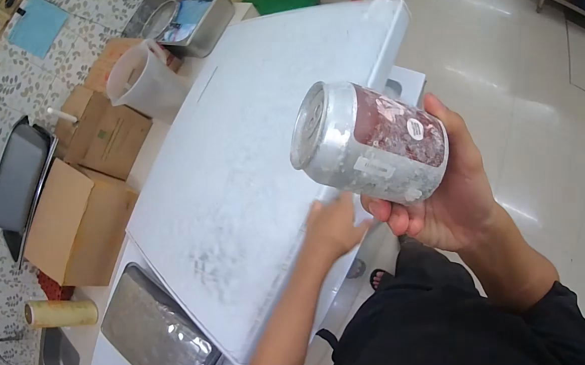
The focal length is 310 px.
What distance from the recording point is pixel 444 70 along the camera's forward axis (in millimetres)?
1566

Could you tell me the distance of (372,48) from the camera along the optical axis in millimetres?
552

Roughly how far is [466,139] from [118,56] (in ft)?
4.14

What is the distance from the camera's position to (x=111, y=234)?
3.112 ft

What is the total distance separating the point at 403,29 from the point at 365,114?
0.54 meters

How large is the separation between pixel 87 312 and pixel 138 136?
70.4 cm

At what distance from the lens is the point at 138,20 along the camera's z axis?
1162 mm

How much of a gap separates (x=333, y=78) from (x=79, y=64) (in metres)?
1.10

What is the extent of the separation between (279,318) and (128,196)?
79.5 centimetres

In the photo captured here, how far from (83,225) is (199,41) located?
2.432 ft

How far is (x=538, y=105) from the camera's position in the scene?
4.228ft

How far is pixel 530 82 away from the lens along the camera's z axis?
52.46 inches

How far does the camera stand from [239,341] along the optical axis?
1.676 feet

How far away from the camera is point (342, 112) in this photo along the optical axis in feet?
0.53

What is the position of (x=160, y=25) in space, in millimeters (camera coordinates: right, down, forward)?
(-609, -736, 1219)

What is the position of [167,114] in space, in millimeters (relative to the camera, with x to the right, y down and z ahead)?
(-459, -254, 1066)

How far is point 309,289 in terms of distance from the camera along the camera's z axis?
41.3 cm

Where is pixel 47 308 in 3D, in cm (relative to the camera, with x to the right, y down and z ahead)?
(-83.5, 43.8, 75.0)
